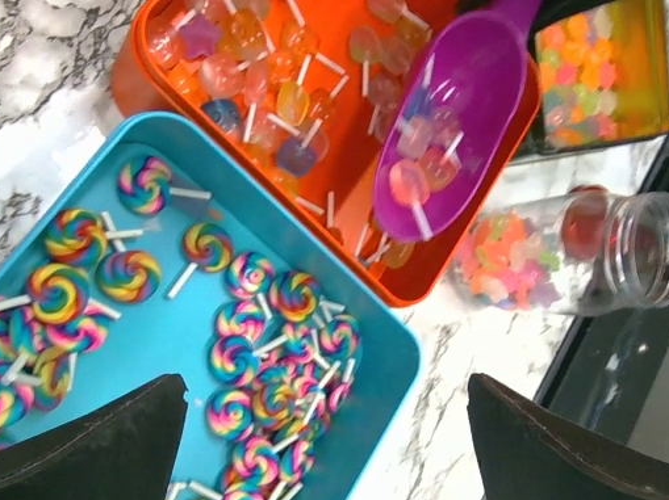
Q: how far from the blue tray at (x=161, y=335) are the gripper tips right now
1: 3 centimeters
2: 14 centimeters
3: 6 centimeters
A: 2
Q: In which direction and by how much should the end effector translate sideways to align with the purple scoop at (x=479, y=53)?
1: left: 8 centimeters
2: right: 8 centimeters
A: 2
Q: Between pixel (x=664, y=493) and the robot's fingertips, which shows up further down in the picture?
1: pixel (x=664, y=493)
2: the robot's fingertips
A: 1
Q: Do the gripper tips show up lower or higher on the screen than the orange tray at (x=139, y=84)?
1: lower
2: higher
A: 1
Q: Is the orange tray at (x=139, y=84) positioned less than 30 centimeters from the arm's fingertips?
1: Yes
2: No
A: 1
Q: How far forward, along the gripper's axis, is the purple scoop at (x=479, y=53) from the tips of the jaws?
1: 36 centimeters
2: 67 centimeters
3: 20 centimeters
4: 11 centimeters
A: 3
